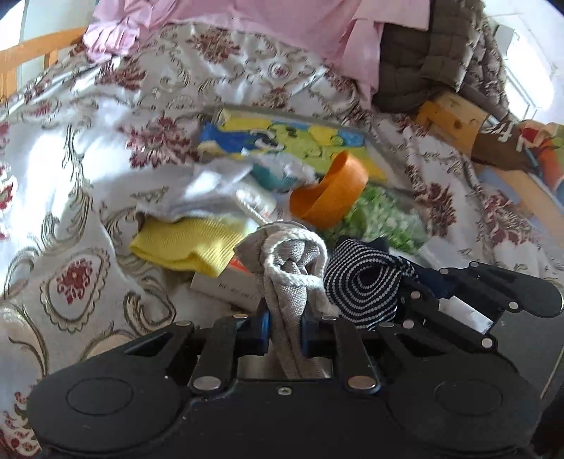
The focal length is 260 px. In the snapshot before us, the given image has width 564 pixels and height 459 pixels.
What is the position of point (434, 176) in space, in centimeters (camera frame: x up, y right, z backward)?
(14.9, 33.0, -50.4)

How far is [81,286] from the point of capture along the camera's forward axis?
0.155 meters

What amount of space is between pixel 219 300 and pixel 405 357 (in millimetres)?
180

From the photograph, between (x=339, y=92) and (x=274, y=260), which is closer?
(x=274, y=260)

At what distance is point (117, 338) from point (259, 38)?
2.642 feet

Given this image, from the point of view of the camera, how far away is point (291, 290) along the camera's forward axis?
0.120 metres

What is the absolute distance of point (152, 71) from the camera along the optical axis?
44.2cm

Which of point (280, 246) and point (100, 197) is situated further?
point (100, 197)

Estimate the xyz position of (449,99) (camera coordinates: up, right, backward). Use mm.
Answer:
(451, 515, -615)

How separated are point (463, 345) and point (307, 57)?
31.23 inches

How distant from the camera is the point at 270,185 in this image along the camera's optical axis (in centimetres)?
28.7

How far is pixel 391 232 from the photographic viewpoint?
30.7cm

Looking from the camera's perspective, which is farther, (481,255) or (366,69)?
(366,69)

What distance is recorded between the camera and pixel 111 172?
0.260m

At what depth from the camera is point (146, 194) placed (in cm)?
26.8

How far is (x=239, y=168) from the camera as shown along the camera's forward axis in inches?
10.24

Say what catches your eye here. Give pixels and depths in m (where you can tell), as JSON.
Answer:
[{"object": "yellow cloth", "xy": [183, 244], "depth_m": 0.200}, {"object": "orange ring", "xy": [331, 194]}, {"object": "green-speckled packet", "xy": [380, 222], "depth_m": 0.311}, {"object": "cartoon-print box", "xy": [282, 138], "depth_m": 0.502}, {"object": "white cord", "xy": [282, 244]}, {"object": "floral bedspread", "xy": [70, 177], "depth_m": 0.217}]

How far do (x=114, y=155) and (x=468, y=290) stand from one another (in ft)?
1.224
